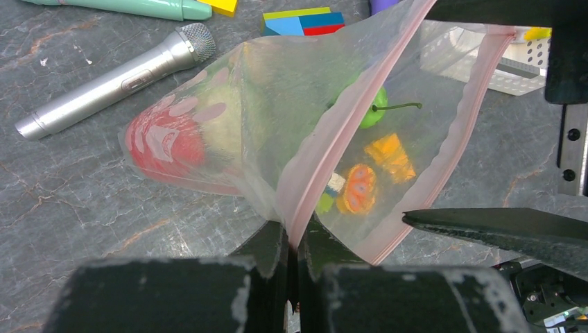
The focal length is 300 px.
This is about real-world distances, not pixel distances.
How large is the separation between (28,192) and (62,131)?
0.075 m

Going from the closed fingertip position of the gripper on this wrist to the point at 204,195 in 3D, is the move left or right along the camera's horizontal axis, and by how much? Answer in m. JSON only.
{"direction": "left", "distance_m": 0.113}

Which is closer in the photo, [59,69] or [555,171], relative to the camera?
[59,69]

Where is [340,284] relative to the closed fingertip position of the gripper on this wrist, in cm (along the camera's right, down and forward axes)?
(0.7, -0.6, -11.7)

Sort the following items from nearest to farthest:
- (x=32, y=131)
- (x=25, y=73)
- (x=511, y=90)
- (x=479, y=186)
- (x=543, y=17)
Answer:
(x=543, y=17)
(x=32, y=131)
(x=25, y=73)
(x=479, y=186)
(x=511, y=90)

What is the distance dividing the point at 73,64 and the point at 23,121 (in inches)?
3.57

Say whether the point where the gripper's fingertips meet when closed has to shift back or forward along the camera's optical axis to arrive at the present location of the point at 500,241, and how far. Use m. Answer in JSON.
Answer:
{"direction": "back", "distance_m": 0.035}

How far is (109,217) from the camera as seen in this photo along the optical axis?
34.0 centimetres

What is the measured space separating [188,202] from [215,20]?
250mm

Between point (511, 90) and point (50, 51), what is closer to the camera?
point (50, 51)

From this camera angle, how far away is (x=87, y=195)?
33.9 cm

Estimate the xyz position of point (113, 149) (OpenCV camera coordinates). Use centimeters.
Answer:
(-22.0, -2.1, 35.3)

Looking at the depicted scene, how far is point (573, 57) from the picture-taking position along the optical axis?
0.140m

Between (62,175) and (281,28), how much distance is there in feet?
1.040

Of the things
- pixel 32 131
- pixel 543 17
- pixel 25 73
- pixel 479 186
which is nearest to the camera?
pixel 543 17

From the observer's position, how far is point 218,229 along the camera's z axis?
363 mm

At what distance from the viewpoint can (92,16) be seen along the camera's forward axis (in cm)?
37.5

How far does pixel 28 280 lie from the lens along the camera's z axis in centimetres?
31.3

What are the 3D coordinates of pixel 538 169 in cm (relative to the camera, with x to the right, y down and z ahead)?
(39.3, 0.3, 48.6)

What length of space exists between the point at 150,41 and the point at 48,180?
206mm

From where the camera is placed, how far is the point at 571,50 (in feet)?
0.460

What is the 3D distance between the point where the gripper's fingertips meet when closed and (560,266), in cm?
10.7

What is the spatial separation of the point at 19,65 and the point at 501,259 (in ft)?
2.242

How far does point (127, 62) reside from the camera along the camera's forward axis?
0.344m

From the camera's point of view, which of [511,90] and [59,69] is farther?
[511,90]

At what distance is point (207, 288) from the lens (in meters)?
0.032

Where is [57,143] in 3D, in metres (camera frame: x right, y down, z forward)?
(-0.278, -0.027, 0.341)
